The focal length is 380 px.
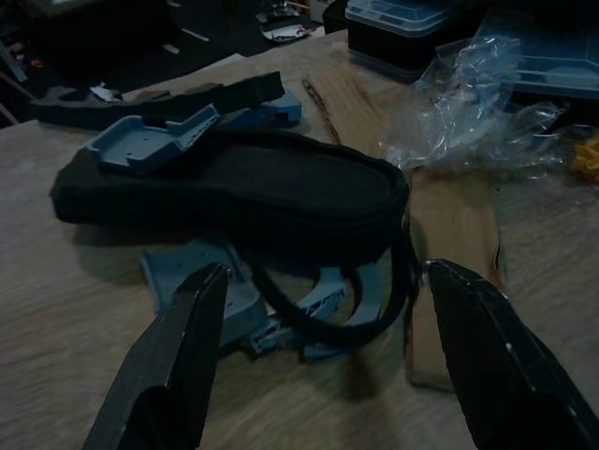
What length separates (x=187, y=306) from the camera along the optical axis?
0.266 feet

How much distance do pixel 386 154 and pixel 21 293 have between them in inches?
9.23

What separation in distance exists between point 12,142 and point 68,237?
6.55 inches

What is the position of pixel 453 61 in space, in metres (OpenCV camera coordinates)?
(0.101, -0.110, 0.253)

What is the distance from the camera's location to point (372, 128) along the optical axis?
276 mm

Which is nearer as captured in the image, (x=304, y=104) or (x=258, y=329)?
(x=258, y=329)

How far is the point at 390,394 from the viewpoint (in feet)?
0.507

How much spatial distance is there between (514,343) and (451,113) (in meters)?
0.185

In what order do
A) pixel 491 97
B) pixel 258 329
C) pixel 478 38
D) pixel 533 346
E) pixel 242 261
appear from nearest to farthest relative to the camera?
pixel 533 346 < pixel 258 329 < pixel 242 261 < pixel 491 97 < pixel 478 38

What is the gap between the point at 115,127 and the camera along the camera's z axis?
264mm

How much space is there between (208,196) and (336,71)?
0.686 feet

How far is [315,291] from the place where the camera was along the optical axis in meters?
0.176

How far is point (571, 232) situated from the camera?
0.196m

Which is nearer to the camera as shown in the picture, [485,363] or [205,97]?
[485,363]

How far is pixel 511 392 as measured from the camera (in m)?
0.068

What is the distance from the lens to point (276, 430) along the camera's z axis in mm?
150

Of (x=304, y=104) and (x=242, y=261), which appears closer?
(x=242, y=261)

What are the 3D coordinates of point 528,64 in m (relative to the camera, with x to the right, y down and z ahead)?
(0.139, -0.099, 0.231)

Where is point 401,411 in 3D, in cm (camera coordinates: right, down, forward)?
(3.9, 7.3, 15.0)

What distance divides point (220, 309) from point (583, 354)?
151 mm

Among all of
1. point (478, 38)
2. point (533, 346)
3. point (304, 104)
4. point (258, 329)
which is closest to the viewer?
point (533, 346)

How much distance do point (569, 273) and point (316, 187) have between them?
0.128 m

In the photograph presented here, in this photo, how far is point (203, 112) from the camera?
0.246 m
